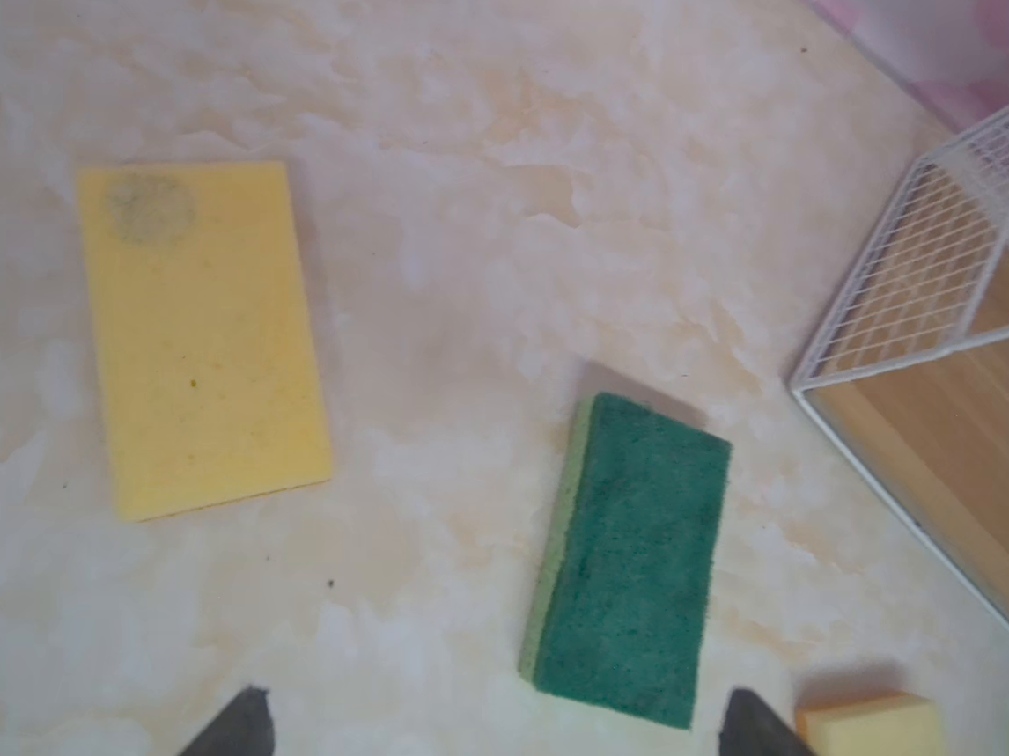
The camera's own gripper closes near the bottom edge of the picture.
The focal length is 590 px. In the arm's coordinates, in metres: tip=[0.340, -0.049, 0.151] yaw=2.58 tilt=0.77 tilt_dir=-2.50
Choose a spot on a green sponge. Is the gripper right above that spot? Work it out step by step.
Green sponge: at (615, 622)
Where the gripper would land: (358, 622)
Gap right in the picture ≈ 0.098 m
Gap up in the picture ≈ -0.002 m
Picture right, in the arm's axes = (cos(yaw), sin(yaw)) = (cos(2.58), sin(2.58)) = (-0.846, 0.533)
Picture up, in the arm's axes = (-sin(yaw), cos(yaw)) = (-0.533, -0.846)
Move = gap right × picture right + gap up × picture up = 0.098 × (-0.846, 0.533) + (-0.002) × (-0.533, -0.846) = (-0.082, 0.054) m
New position = tip + move = (0.340, -0.049) + (-0.082, 0.054) = (0.258, 0.005) m
Length of the move = √((-0.082)² + 0.054²) = 0.098 m
Lined up (within 0.02 m)? 0.098 ≥ 0.02, so no
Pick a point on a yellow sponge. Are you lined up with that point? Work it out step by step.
Yellow sponge: at (193, 267)
Where the gripper would land: (358, 622)
Gap right in the picture ≈ -0.066 m
Gap up in the picture ≈ 0.116 m
Picture right, in the arm's axes = (cos(yaw), sin(yaw)) = (cos(2.58), sin(2.58)) = (-0.846, 0.533)
Picture up, in the arm's axes = (-sin(yaw), cos(yaw)) = (-0.533, -0.846)
Move = gap right × picture right + gap up × picture up = -0.066 × (-0.846, 0.533) + 0.116 × (-0.533, -0.846) = (-0.006, -0.133) m
New position = tip + move = (0.340, -0.049) + (-0.006, -0.133) = (0.334, -0.182) m
Length of the move = √((-0.006)² + (-0.133)²) = 0.133 m
Lined up (within 0.02 m)? 0.133 ≥ 0.02, so no
